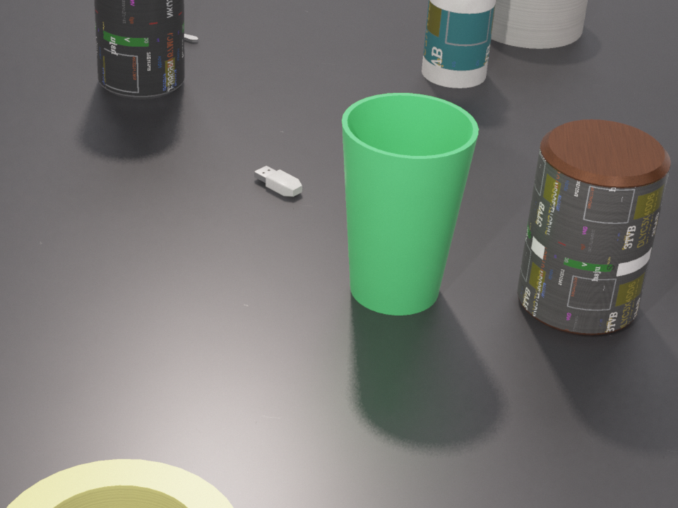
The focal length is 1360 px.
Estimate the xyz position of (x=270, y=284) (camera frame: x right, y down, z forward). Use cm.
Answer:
(-4.2, 1.9, 83.2)

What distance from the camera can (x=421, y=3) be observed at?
1203mm

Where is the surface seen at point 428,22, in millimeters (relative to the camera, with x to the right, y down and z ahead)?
(70, -181, 1058)

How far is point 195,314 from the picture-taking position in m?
0.802

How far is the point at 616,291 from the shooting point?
2.578 feet

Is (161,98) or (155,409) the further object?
(161,98)

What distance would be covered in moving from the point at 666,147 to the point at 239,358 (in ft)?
1.329

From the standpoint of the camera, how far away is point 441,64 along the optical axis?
41.74 inches

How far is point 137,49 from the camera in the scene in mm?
995

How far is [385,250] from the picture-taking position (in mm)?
782

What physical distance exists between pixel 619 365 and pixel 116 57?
0.445 metres

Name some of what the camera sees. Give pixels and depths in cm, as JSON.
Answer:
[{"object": "plug", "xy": [279, 181], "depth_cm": 91.7}, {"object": "can", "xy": [592, 226], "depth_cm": 75.9}]

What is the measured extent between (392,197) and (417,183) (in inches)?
0.68

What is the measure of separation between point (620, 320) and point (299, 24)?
1.526 ft

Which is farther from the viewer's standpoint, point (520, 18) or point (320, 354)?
point (520, 18)

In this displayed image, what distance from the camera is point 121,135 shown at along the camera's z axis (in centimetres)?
97.5

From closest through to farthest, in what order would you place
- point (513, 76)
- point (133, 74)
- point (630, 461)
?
point (630, 461) → point (133, 74) → point (513, 76)

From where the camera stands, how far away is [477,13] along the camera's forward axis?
40.72 inches
